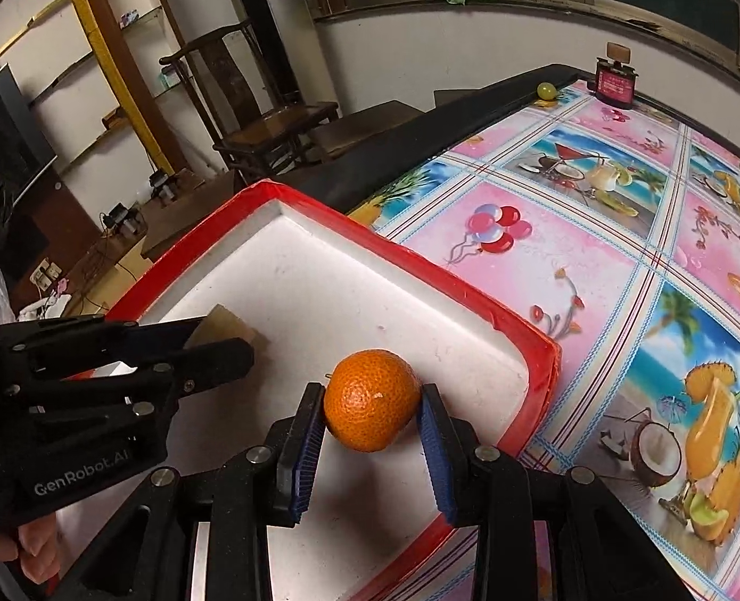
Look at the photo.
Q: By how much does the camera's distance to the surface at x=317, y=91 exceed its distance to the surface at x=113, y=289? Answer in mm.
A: 315
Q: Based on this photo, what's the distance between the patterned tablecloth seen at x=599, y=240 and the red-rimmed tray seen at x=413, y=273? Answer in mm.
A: 128
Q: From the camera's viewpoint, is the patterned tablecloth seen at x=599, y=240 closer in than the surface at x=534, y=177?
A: yep
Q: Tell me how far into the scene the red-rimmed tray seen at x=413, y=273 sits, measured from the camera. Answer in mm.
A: 150
